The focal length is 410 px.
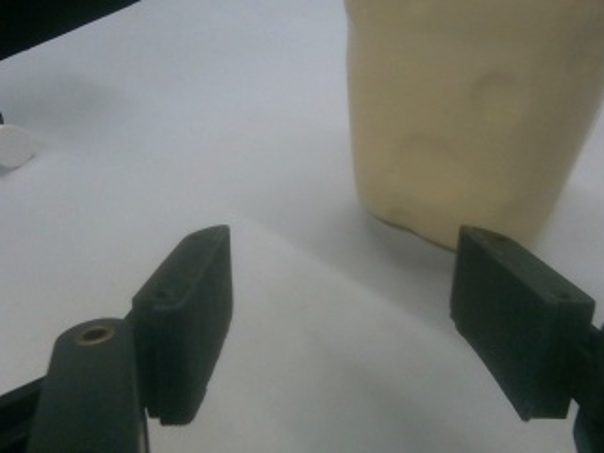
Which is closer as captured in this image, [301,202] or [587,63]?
[587,63]

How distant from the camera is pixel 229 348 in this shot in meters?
0.163

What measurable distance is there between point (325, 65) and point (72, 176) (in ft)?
0.644

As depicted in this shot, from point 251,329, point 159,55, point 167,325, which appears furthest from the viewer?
point 159,55

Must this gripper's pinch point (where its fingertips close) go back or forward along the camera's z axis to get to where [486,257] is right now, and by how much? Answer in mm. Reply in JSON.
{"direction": "back", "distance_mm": 26}

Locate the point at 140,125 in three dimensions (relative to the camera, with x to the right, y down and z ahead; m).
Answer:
(-0.113, -0.071, 0.289)

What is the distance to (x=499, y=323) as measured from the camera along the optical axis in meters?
0.080

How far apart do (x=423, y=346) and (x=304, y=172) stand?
117mm

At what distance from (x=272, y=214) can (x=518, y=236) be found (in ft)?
0.371

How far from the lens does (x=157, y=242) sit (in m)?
0.208

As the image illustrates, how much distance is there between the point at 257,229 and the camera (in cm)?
20.5

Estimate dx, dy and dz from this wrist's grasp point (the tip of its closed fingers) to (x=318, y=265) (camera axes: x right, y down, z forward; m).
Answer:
(-0.003, 0.011, 0.074)

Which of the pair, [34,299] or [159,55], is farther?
[159,55]

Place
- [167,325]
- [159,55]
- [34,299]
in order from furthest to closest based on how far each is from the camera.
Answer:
[159,55]
[34,299]
[167,325]

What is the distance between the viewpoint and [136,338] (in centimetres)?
6.6

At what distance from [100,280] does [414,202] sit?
0.148 m

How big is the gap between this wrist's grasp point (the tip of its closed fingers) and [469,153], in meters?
0.060

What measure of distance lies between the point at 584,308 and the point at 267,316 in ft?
0.405

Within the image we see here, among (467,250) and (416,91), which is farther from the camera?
(416,91)

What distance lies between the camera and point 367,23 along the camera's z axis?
0.422ft

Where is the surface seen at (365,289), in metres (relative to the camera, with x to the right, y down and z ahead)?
(0.027, 0.027, 0.173)

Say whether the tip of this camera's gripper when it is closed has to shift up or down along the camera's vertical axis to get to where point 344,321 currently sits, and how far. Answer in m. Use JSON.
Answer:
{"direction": "down", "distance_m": 0.032}

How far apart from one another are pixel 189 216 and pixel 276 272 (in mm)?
64

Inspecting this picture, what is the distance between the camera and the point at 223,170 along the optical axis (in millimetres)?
241

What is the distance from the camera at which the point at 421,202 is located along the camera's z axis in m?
0.165

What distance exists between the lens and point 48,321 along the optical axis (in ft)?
0.599

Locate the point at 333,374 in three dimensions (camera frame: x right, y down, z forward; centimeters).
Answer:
(1.1, 5.4, 15.0)
